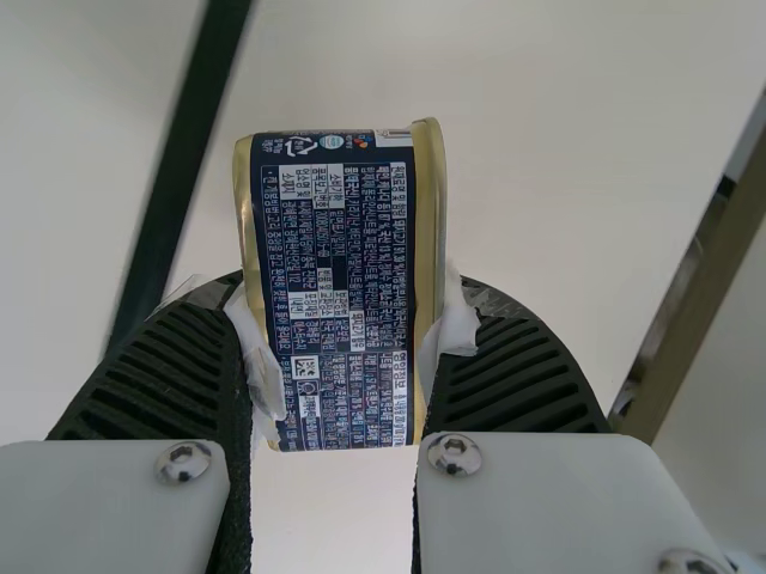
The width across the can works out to 4.4 cm.
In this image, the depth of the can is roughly 9.9 cm.
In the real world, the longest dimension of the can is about 7.6 cm.
